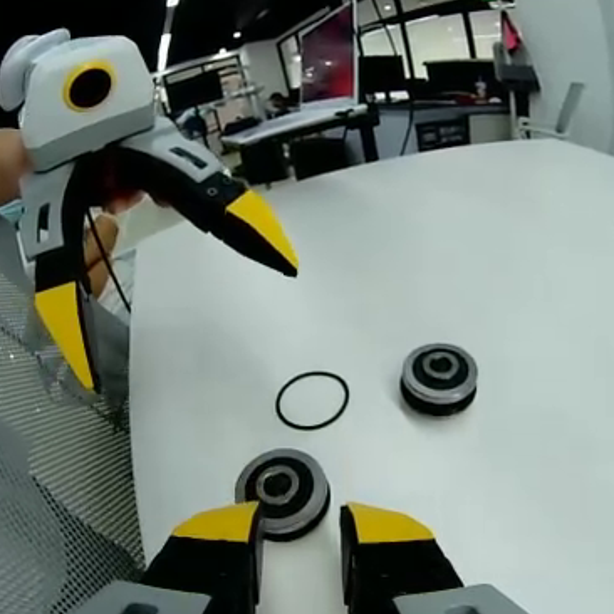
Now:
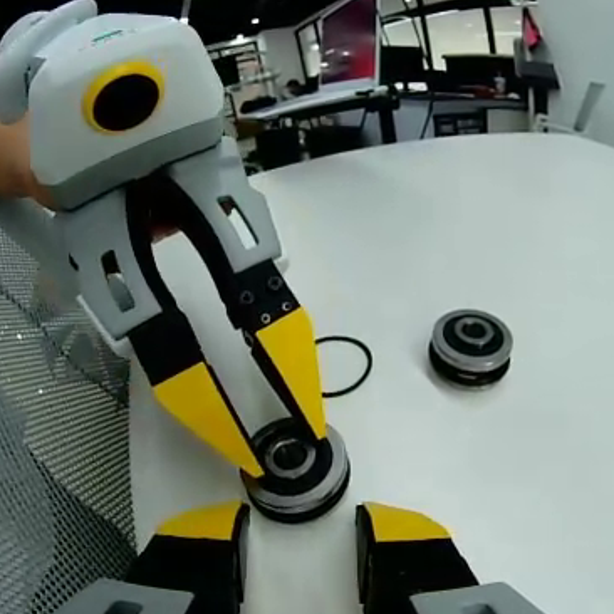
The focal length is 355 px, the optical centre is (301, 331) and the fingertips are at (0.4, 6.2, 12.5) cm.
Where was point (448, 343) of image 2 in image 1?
[418, 378]
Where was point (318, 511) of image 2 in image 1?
[302, 532]
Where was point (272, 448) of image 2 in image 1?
[262, 478]
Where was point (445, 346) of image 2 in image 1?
[414, 382]
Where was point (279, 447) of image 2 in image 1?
[267, 477]
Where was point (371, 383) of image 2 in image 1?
[348, 415]
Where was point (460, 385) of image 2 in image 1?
[431, 415]
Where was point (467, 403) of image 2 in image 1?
[439, 431]
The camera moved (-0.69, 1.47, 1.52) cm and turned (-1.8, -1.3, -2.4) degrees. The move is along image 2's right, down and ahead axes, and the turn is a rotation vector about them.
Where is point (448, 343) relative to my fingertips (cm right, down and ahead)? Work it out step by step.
Match in image 1: (418, 378)
Lens distortion: small
Without the rotation = (418, 378) rotated by (1.8, 1.3, 2.4) degrees = (425, 372)
Disparity in y = 372 - 343 = 29 px
Pixels from centre = 372 - 331 = 41 px
Depth = (focal length × move down - pixels from centre × move ahead) / disparity = (355 × 1.47 - 41 × 1.52) / 29 = (521.85 - 62.32) / 29 = 459.53 / 29 = 15.8 cm
Right of the camera ≈ 7.0 cm
Down from the camera ≈ 0.5 cm
From the fingertips = (right, down, depth) - fingertips = (7.0, 0.5, 15.8) - (0.4, 6.2, 12.5) = (6.6, -5.7, 3.3) cm
Between the fingers? no
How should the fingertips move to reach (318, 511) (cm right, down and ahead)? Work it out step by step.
Match in image 1: (302, 532)
Lens distortion: too large to triangulate
Depth ≈ 12.0 cm
Right of the camera ≈ 0.6 cm
Down from the camera ≈ 6.7 cm
From the fingertips = (right, down, depth) - fingertips = (0.6, 6.7, 12.0) - (0.4, 6.2, 12.5) = (0.2, 0.5, -0.5) cm
Between the fingers? yes
